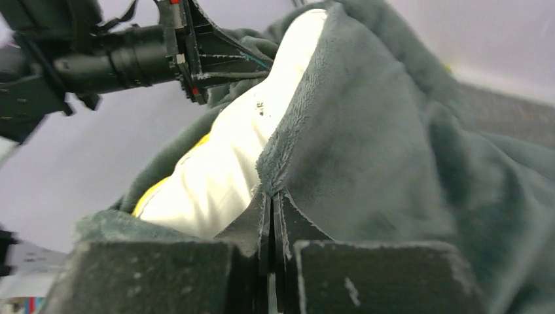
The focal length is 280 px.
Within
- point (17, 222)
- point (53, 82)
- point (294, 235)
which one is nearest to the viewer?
point (294, 235)

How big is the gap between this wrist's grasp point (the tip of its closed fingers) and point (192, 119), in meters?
0.695

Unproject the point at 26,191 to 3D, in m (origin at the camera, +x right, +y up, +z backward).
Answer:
(-0.563, -0.075, -0.633)

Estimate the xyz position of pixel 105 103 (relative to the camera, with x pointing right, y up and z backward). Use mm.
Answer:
(-391, 126, -645)

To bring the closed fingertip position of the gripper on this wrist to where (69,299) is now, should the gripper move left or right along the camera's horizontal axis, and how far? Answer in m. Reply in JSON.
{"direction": "left", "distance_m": 0.021}

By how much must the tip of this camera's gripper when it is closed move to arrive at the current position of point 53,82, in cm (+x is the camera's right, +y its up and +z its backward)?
(-20.5, 8.7, -11.1)

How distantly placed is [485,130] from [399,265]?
2.008 feet

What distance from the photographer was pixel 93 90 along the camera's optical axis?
0.283 meters

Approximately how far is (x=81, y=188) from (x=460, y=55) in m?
0.919

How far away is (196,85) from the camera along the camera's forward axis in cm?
28.2

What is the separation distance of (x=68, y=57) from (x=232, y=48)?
15.4cm

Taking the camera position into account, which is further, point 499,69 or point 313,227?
point 499,69

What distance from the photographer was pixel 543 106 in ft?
1.613

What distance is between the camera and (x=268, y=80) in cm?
26.2

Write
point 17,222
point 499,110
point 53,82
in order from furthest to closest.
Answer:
point 17,222 > point 499,110 > point 53,82

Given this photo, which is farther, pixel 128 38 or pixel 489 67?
pixel 489 67

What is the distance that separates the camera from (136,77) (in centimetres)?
28.2

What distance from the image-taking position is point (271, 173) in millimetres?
140

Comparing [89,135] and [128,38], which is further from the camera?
[89,135]

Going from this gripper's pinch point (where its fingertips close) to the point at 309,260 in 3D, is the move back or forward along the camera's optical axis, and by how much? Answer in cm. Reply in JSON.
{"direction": "back", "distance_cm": 11.7}

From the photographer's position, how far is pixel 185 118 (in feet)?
2.553

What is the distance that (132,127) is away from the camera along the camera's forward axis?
2.317ft

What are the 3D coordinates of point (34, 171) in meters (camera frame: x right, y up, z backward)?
(-0.538, -0.029, -0.624)

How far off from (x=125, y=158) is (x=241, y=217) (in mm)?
739

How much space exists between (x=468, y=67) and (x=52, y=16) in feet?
2.249

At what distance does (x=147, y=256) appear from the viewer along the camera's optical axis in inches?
1.30

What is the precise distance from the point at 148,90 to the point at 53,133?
0.219 m
